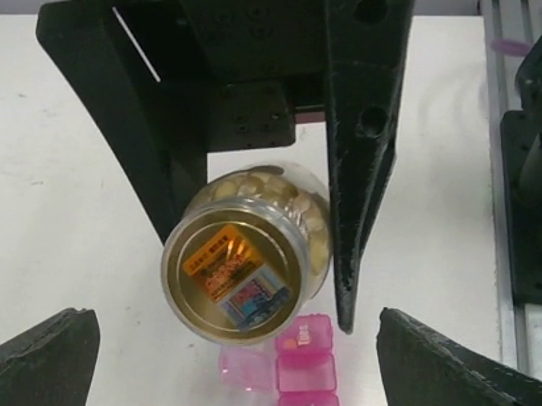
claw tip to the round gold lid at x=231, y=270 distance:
2 centimeters
